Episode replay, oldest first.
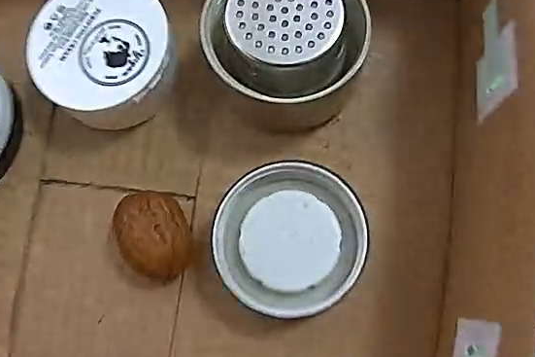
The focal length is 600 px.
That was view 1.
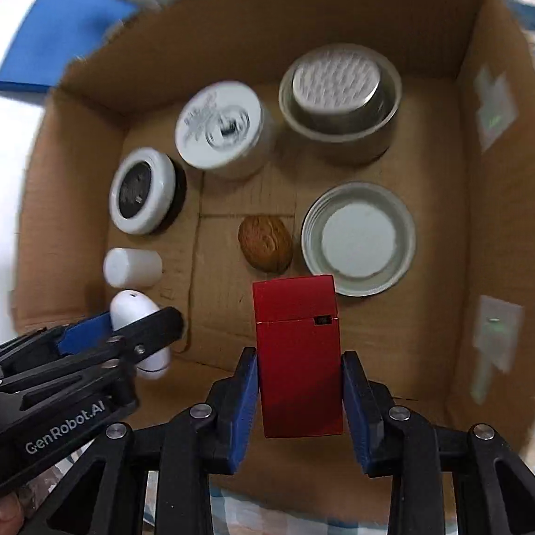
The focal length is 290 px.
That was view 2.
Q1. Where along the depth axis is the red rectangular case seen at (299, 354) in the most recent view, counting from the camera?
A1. 0.114 m

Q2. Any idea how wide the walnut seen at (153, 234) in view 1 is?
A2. 0.033 m

